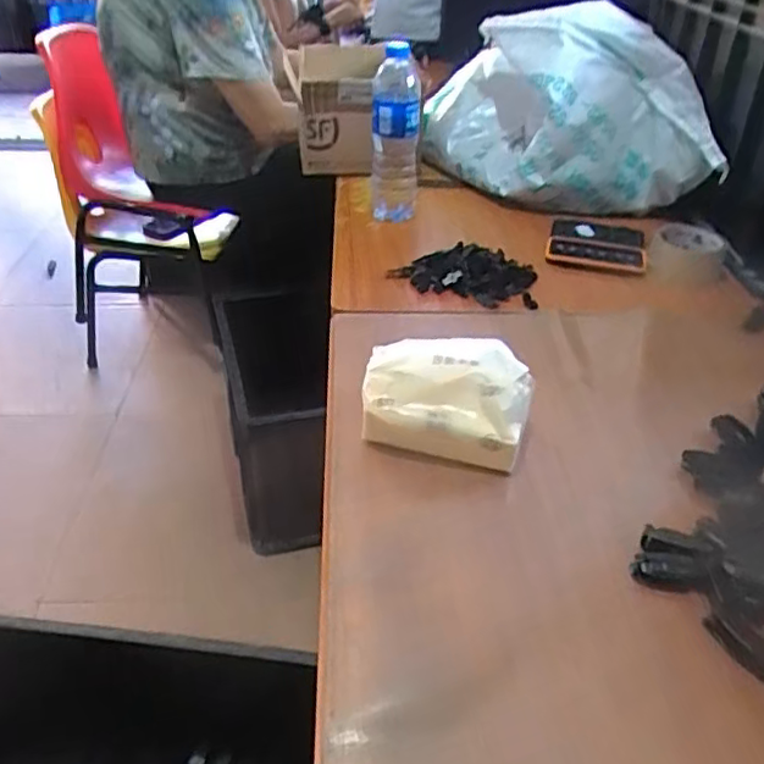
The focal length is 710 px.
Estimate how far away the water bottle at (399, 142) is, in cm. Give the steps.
Edges: (397, 40), (395, 222)
Actual size ≈ 26.0 cm
Size in pixels = sqrt((397 - 395)^2 + (222 - 40)^2) = 182 px
Distance from the camera = focal length * actual size / size in pixels = 710 * 26.0 / 182 = 101.4 cm
